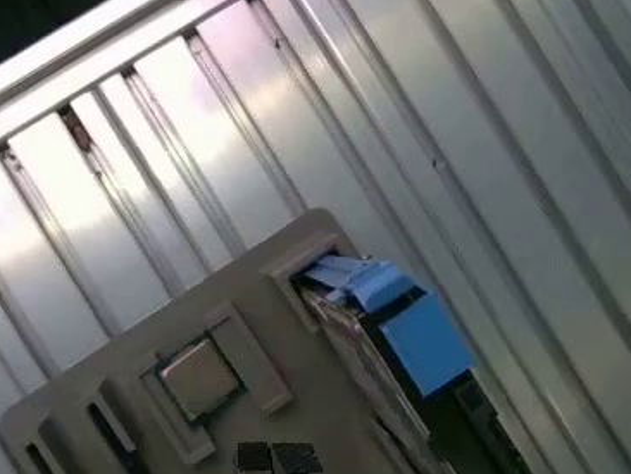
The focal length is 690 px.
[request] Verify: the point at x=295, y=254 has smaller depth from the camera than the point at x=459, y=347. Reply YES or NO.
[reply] NO
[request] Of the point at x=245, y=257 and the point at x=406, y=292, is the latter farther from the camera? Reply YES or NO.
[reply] NO
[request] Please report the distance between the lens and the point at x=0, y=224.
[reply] 34.8 cm
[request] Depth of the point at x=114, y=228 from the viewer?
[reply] 35.8 cm
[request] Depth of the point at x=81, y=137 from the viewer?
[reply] 35.9 cm
